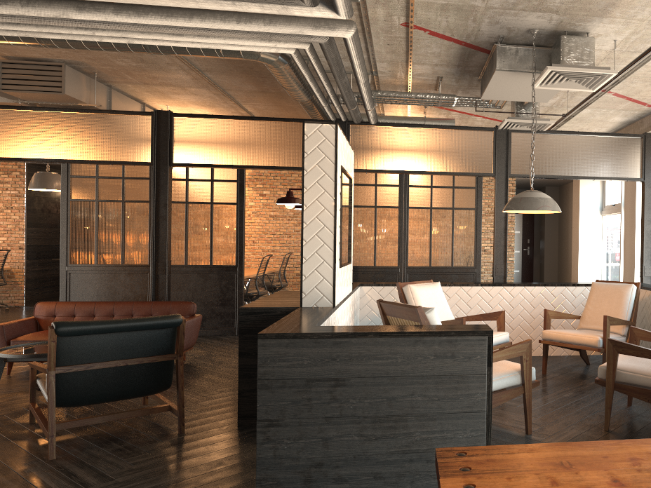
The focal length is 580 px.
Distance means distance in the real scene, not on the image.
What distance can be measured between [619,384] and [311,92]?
4316 millimetres

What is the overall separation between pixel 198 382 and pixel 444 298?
232 cm

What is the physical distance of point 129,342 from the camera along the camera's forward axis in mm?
4239

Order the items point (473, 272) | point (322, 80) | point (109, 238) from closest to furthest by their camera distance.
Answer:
point (322, 80), point (473, 272), point (109, 238)

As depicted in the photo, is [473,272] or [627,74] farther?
[473,272]

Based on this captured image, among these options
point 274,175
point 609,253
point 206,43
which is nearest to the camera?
point 206,43

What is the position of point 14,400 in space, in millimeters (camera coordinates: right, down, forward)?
(-2326, 1231, 5513)

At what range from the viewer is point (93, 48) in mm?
5253

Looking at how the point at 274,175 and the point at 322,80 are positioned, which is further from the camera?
the point at 274,175

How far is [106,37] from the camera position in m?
4.89

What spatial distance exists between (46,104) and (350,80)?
3342 mm

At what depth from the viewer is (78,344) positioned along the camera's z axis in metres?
4.12

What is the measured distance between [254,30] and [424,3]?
1.25m

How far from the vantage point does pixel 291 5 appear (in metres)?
3.83

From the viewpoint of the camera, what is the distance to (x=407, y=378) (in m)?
3.02

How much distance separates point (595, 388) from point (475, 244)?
361 cm

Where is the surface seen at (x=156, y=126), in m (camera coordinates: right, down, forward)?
(-1.83, -1.34, 7.55)

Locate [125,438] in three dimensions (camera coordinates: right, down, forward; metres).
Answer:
(-1.21, 1.25, 4.29)

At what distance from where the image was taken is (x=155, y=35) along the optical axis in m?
4.70

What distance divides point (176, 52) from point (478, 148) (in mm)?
3523

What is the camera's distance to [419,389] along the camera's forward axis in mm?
3012

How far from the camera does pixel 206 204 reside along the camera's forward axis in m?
8.57
